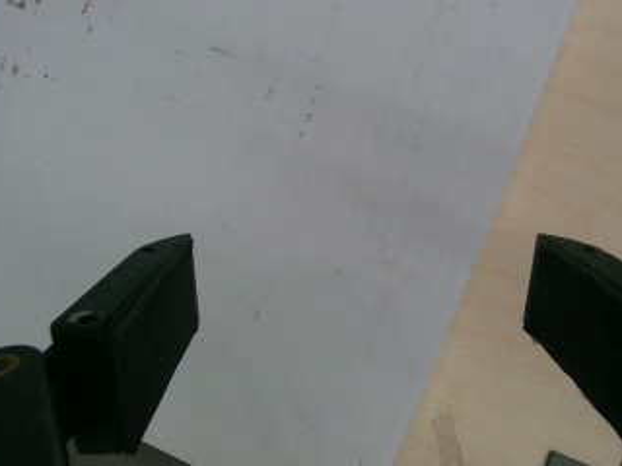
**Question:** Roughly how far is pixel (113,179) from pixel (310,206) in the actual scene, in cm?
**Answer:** Roughly 12.5 cm.

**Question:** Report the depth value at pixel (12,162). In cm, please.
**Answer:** Looks like 27.6 cm.

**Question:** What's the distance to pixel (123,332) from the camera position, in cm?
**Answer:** Looks like 6.7 cm.

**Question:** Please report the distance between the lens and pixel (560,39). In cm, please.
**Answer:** Looks like 22.5 cm.

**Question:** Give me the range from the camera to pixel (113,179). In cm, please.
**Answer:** It's 26.4 cm away.

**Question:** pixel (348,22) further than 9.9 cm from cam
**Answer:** Yep

